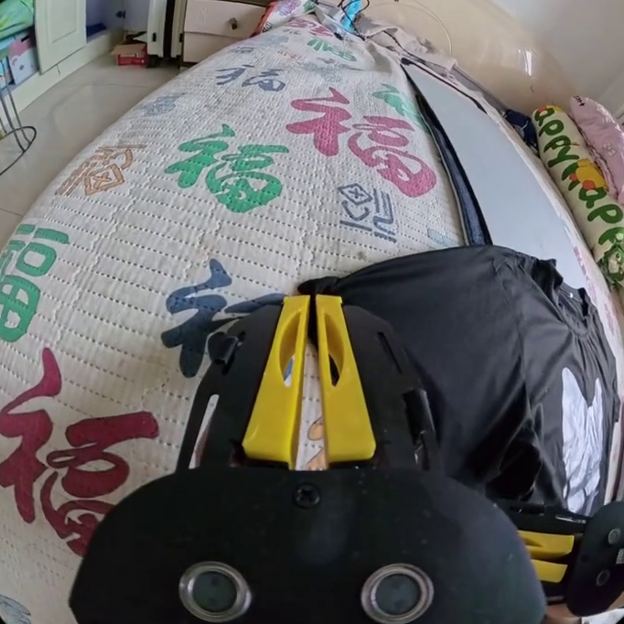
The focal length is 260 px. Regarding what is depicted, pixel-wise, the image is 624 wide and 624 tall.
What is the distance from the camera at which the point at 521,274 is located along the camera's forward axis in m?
0.298

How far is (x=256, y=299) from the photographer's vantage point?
0.608 feet

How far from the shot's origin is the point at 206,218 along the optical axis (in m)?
0.199

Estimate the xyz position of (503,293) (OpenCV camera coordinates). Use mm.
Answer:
(238, -20, 268)

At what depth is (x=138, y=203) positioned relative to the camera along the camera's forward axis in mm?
184

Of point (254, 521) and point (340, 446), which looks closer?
point (254, 521)

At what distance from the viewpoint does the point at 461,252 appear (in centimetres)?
26.7

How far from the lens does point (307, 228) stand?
0.224 metres

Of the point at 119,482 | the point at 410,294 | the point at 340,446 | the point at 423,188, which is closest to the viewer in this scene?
the point at 340,446

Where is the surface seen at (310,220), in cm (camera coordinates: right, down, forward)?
(-0.1, -8.5, 22.9)

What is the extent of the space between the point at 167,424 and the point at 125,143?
11.49 inches

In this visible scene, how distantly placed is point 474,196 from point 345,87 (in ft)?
1.097

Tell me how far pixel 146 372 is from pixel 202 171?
0.189m

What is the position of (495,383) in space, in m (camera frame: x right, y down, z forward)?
(0.183, 0.075, 0.216)

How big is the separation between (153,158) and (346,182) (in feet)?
0.692

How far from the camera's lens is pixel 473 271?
26.3 centimetres

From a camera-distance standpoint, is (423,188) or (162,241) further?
(423,188)

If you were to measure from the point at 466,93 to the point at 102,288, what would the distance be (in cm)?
156.8

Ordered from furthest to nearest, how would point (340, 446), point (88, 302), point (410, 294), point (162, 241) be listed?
point (410, 294)
point (162, 241)
point (88, 302)
point (340, 446)

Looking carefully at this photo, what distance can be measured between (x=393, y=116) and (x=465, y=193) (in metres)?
0.215

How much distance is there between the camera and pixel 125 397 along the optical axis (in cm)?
13.3

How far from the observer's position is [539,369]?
250 mm
